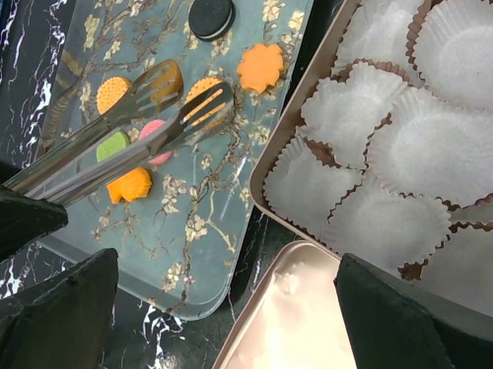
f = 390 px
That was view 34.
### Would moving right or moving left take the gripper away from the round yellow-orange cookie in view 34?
Right

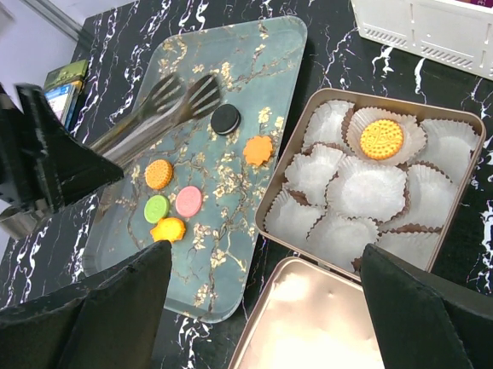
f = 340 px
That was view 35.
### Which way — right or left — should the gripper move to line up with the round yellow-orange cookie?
Right

